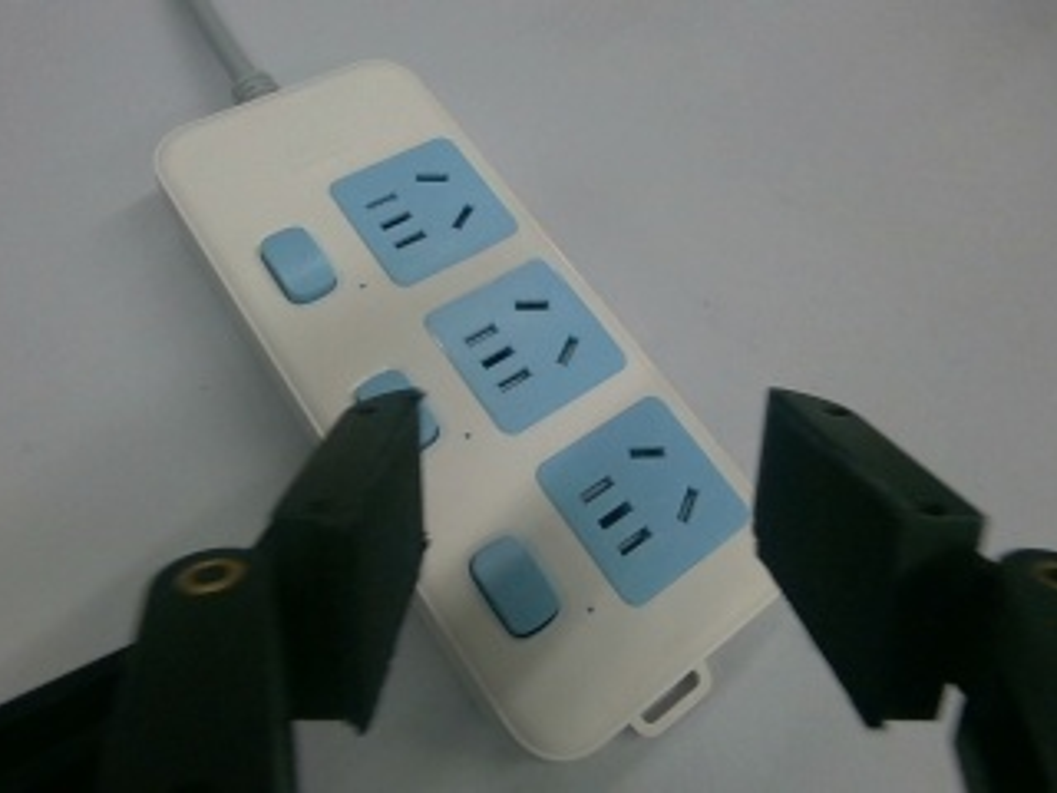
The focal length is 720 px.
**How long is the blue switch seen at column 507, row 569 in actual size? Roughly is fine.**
around 2 centimeters

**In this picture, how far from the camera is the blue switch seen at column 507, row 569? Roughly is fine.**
around 14 centimeters

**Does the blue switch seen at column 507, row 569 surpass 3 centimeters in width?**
no

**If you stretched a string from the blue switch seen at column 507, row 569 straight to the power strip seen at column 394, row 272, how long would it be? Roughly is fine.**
around 7 centimeters

